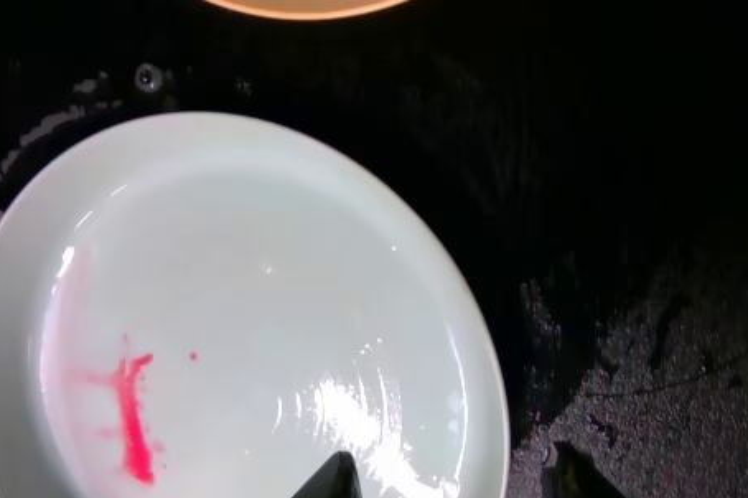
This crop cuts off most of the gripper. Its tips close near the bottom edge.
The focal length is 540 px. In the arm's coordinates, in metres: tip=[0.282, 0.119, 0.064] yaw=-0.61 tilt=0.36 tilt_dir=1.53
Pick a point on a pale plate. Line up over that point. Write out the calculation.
Pale plate: pixel (203, 248)
Going straight down, the gripper lands at: (479, 391)
Error right in the picture ≈ -0.089 m
Error up in the picture ≈ 0.039 m
Picture right, in the arm's axes = (cos(yaw), sin(yaw)) = (cos(-0.61), sin(-0.61)) = (0.820, -0.573)
Picture up, in the arm's axes = (-sin(yaw), cos(yaw)) = (0.573, 0.820)
Move = error right × picture right + error up × picture up = -0.089 × (0.820, -0.573) + 0.039 × (0.573, 0.820) = (-0.051, 0.083) m
Goal = tip + move = (0.282, 0.119) + (-0.051, 0.083) = (0.231, 0.202) m
Length of the move = √((-0.051)² + 0.083²) = 0.097 m
Lined up already (within 0.02 m)? 0.097 ≥ 0.02, so no
